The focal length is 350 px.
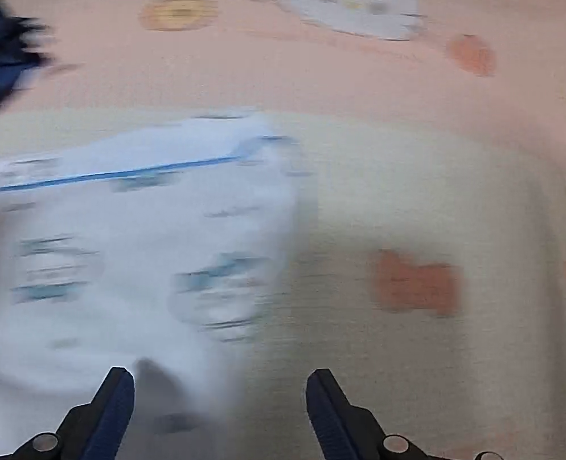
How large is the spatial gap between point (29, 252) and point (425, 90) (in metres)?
0.343

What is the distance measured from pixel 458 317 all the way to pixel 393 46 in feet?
0.997

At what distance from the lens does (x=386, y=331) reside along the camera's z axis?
0.155 m

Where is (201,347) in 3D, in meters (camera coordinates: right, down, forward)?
(-0.034, 0.050, 0.139)

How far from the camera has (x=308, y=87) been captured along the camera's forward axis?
267 millimetres

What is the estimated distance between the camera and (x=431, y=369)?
146mm

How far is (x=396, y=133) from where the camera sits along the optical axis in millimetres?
248

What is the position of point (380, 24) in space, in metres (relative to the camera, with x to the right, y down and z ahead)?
(0.118, -0.233, 0.336)

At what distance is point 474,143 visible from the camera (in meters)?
0.265

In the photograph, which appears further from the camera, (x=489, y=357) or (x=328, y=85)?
(x=328, y=85)

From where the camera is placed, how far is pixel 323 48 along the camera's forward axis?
30.8 cm

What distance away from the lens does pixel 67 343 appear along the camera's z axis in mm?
126

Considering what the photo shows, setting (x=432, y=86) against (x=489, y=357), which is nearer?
(x=489, y=357)

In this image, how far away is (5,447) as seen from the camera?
0.090 metres

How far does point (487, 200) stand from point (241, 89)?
0.648ft

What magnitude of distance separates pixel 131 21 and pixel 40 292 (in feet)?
1.003

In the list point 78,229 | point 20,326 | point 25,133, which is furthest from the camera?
point 25,133

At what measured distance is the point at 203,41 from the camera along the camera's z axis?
0.291 m

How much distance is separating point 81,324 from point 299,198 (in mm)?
130

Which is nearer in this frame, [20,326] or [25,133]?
[20,326]

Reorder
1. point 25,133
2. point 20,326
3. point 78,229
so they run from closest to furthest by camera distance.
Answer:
point 20,326, point 78,229, point 25,133

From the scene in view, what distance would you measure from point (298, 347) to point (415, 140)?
0.183m

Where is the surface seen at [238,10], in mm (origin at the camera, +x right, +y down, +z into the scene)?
(-34, -237, 320)
